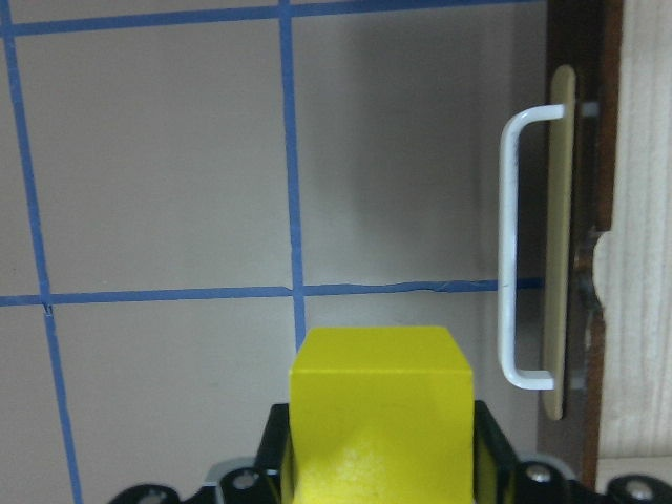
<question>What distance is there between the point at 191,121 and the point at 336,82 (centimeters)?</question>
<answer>12.9 cm</answer>
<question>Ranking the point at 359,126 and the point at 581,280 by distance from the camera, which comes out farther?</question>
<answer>the point at 359,126</answer>
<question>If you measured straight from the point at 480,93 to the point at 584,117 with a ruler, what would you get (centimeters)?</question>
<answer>17.0 cm</answer>
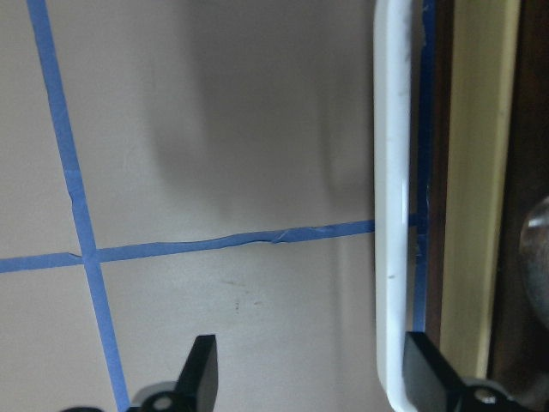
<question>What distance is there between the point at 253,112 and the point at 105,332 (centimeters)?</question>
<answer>19.2 cm</answer>
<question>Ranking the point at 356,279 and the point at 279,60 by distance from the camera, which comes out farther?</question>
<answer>the point at 356,279</answer>
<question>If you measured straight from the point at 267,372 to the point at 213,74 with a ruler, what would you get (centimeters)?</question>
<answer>23.2 cm</answer>
